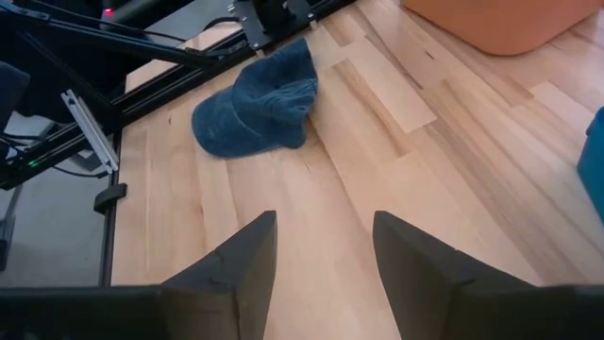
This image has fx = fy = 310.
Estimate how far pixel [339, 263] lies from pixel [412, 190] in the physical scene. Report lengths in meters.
approx. 0.111 m
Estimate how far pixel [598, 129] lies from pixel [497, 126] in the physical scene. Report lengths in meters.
approx. 0.095 m
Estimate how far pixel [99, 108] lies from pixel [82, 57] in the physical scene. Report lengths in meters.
approx. 0.096 m
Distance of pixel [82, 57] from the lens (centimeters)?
approx. 54.6 cm
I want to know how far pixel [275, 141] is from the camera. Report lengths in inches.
approx. 16.4 in
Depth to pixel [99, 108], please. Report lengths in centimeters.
approx. 54.8 cm
